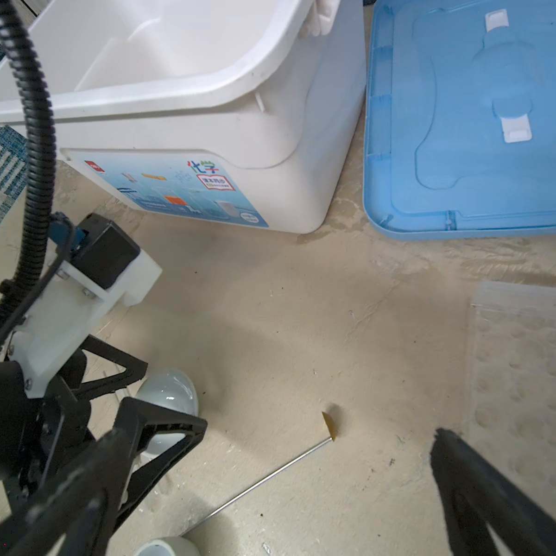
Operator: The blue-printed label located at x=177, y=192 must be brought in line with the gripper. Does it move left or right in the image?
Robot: right
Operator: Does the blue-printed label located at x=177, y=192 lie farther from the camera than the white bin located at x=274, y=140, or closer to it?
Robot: farther
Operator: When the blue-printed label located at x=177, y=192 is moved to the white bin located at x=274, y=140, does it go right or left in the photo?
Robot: right
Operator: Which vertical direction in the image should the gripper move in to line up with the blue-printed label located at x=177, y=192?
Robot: up
